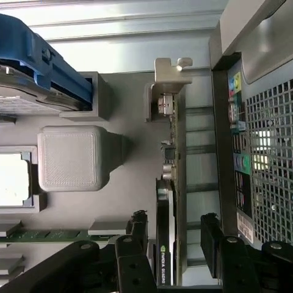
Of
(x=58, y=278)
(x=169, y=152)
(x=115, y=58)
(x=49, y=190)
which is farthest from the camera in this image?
(x=115, y=58)

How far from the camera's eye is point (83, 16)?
0.250 m

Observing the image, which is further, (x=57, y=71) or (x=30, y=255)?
(x=30, y=255)

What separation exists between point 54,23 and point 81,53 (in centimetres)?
4.1

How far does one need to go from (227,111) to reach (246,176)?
2.54 inches

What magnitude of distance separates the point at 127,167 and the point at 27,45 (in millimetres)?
162

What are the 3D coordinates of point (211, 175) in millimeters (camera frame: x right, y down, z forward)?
(68, 30, 247)

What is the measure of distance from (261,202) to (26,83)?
170 mm

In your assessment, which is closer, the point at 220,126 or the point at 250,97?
the point at 250,97

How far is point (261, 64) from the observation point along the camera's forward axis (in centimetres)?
16.6

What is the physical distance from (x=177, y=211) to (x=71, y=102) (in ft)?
0.368

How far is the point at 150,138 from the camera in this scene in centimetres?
24.4

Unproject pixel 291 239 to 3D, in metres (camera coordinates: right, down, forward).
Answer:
(0.085, 0.054, 0.134)

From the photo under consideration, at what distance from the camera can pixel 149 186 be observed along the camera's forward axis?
24.5 cm

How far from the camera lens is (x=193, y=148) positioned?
24.8cm

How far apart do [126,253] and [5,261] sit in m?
0.213

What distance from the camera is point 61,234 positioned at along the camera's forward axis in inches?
9.32

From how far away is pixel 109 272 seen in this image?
97 mm

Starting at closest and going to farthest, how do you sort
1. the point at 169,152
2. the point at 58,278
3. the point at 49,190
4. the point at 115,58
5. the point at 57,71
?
1. the point at 58,278
2. the point at 49,190
3. the point at 57,71
4. the point at 169,152
5. the point at 115,58

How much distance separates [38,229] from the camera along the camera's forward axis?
251 millimetres

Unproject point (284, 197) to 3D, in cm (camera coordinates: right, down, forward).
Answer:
(8.3, 3.1, 13.8)

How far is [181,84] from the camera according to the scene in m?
0.129

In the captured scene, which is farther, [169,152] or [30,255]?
[30,255]
